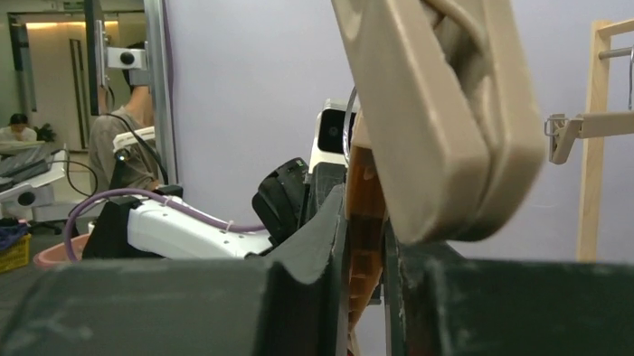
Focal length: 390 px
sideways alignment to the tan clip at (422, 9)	1.1 centimeters to the right
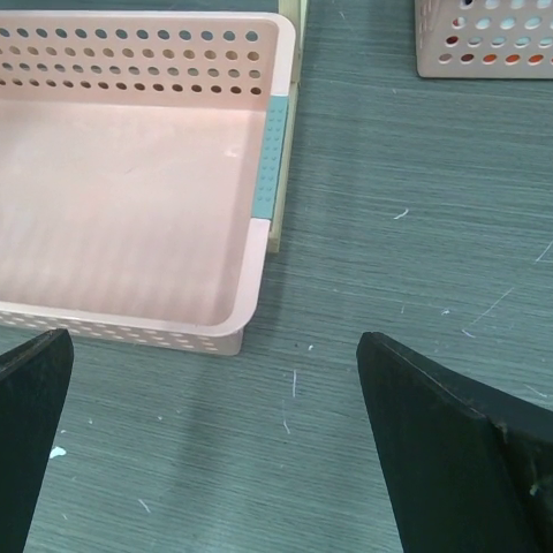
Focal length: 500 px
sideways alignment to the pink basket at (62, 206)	11.5 centimeters to the left
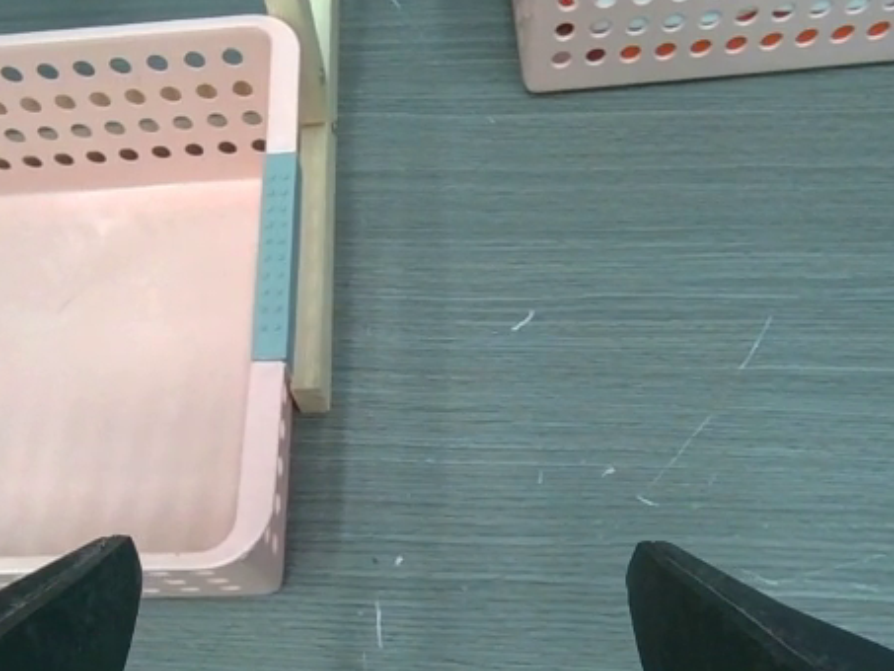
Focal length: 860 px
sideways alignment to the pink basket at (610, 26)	9.4 centimeters to the right
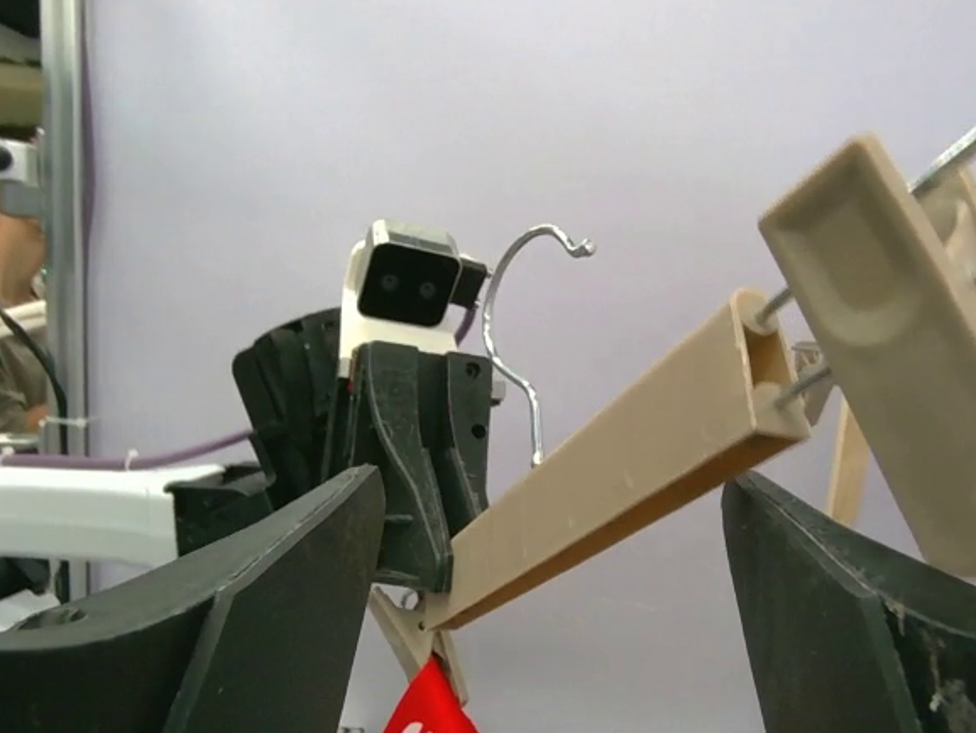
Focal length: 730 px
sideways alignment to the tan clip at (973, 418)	5.0 centimeters to the right
